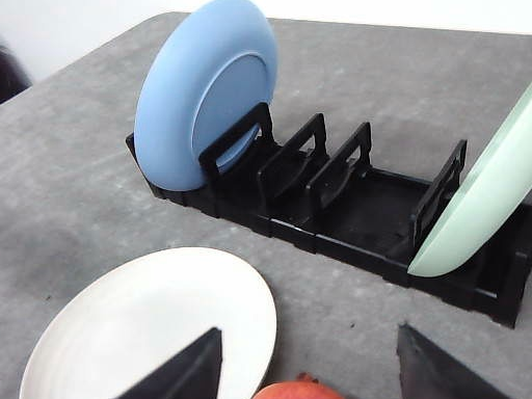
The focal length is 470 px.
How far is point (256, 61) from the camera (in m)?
0.441
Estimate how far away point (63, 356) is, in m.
0.389
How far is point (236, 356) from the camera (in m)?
0.367
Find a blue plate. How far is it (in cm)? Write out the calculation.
Pixel: (212, 70)
Opposite edges: (140, 168), (263, 14)
Apparent size = sqrt((263 - 140)**2 + (168 - 14)**2) = 197 px
True size ~ 17.6 cm
Distance from the camera = focal length * true size / apparent size = 470 * 17.6 / 197 = 42.0 cm
